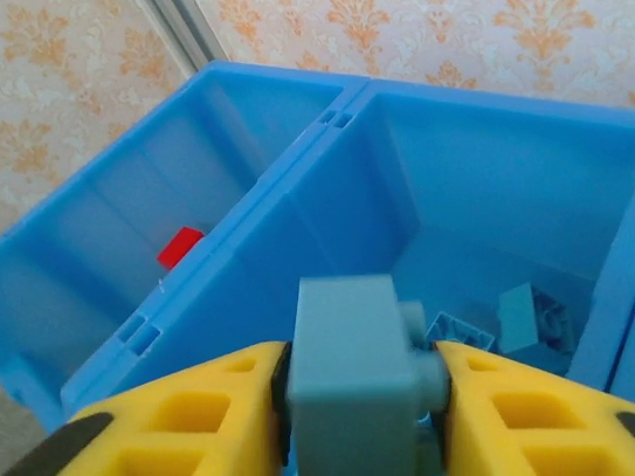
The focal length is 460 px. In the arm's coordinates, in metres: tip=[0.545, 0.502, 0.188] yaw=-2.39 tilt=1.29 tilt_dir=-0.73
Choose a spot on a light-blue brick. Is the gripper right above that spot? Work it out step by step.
Light-blue brick: at (347, 352)
Where the gripper would land: (363, 363)
Error right in the picture ≈ 0.004 m
Error up in the picture ≈ -0.008 m, after correcting for the viewing angle (in raw pixels, the point is above the landing spot)
Picture right, in the arm's axes = (cos(yaw), sin(yaw)) = (cos(-2.39), sin(-2.39)) = (-0.731, -0.683)
Picture up, in the arm's axes = (-sin(yaw), cos(yaw)) = (0.683, -0.731)
Move = error right × picture right + error up × picture up = 0.004 × (-0.731, -0.683) + (-0.008) × (0.683, -0.731) = (-0.008, 0.003) m
New position = tip + move = (0.545, 0.502) + (-0.008, 0.003) = (0.537, 0.505) m
Length of the move = √((-0.008)² + 0.003²) = 0.009 m
Lined up (within 0.02 m)? 0.009 < 0.02, so yes
